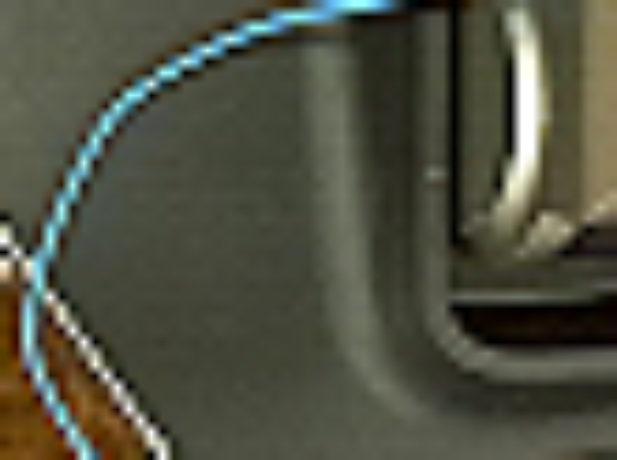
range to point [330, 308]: 16.0 in
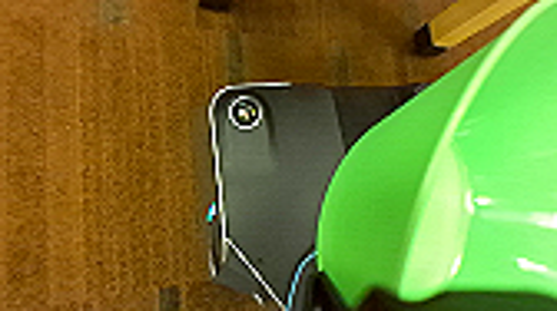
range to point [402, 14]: 40.0 in
